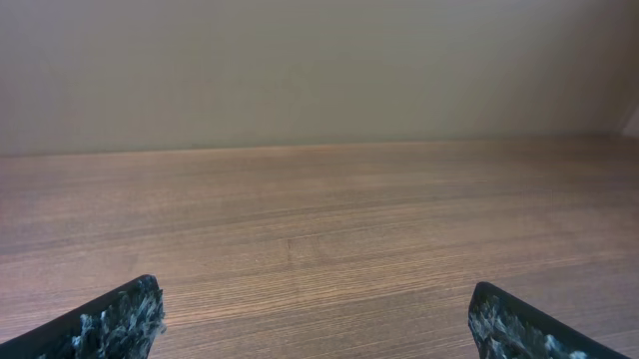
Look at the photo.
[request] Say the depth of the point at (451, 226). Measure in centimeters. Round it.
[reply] Depth: 43 cm.
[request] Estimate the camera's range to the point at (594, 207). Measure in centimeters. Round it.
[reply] Somewhere near 50 cm.
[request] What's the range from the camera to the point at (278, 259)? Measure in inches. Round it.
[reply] It's roughly 14 in from the lens.
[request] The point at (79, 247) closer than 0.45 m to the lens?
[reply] Yes
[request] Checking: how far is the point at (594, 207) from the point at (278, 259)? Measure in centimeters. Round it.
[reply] Somewhere around 50 cm.
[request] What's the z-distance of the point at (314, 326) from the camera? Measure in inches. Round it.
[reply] Depth: 11 in.
